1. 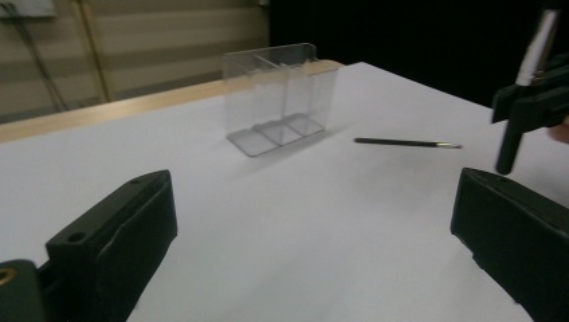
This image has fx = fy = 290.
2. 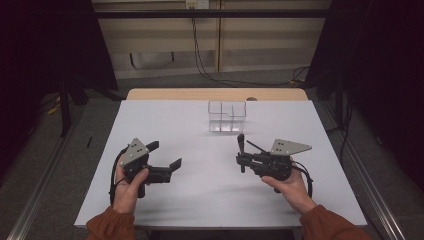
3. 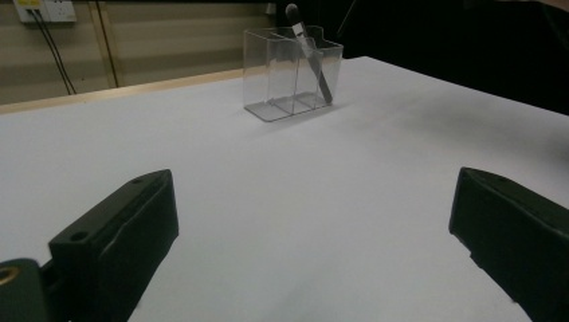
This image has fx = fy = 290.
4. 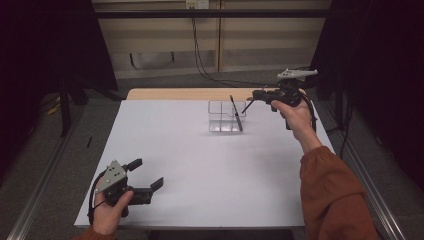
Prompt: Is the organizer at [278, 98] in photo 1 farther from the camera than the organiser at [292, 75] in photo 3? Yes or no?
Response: no

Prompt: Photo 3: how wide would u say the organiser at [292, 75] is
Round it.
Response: 13 cm

